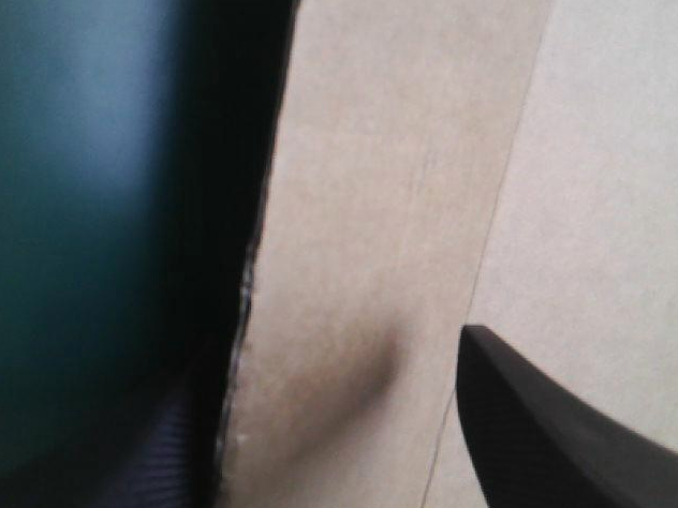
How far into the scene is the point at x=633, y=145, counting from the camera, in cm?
roughly 18.0 cm
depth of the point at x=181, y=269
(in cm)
roughly 11.3 cm
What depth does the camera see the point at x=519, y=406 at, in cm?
roughly 8.6 cm
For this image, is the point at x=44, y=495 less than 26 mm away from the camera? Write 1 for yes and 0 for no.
0
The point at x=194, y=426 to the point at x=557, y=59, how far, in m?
roughly 0.133 m
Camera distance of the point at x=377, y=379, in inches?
roughly 5.1 in
